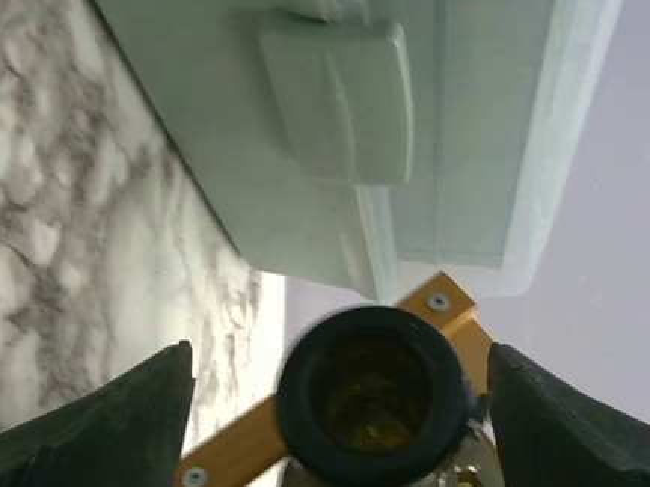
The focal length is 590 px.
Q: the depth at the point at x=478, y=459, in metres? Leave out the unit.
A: 0.170
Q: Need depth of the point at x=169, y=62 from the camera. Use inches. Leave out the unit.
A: 10.8
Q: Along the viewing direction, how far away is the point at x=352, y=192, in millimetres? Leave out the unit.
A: 311
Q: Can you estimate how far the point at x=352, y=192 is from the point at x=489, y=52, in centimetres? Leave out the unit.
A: 10.5
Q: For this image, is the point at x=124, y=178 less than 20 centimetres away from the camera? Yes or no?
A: no
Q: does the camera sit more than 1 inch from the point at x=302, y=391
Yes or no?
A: yes
